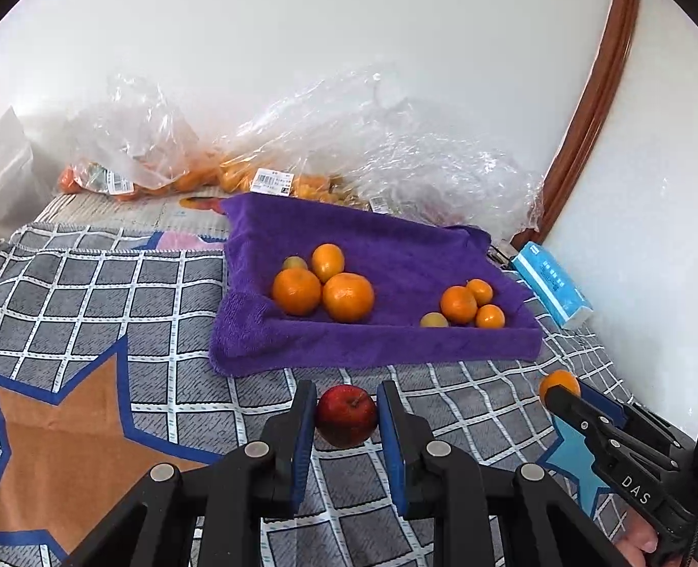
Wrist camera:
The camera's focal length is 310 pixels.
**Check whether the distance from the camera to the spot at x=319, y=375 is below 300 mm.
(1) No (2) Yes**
(2)

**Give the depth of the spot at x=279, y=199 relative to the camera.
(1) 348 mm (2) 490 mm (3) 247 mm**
(1)

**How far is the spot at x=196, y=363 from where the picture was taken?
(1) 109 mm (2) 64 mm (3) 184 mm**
(3)

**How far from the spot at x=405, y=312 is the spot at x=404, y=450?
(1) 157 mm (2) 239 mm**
(2)

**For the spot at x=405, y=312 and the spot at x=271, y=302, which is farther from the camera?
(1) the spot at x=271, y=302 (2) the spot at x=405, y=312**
(2)

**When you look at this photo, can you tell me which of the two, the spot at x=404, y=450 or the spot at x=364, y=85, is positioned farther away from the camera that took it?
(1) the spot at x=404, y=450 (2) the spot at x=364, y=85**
(2)

